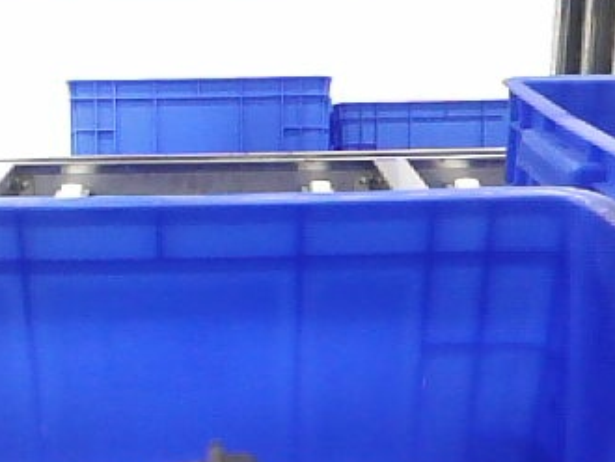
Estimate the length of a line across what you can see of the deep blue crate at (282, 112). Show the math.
True size ~ 42.9 cm
Edge pixels: (72, 118), (329, 113)
Apparent size = sqrt((329 - 72)**2 + (118 - 113)**2) = 257 px
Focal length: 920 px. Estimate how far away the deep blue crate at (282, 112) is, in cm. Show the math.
Depth = focal length * true size / apparent size = 920 * 42.9 / 257 = 153.6 cm
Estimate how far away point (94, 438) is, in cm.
50.1
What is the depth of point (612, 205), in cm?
42.5
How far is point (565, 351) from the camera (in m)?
0.46
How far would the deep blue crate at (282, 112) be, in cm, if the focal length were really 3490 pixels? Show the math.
Depth = focal length * true size / apparent size = 3490 * 42.9 / 257 = 582.6 cm
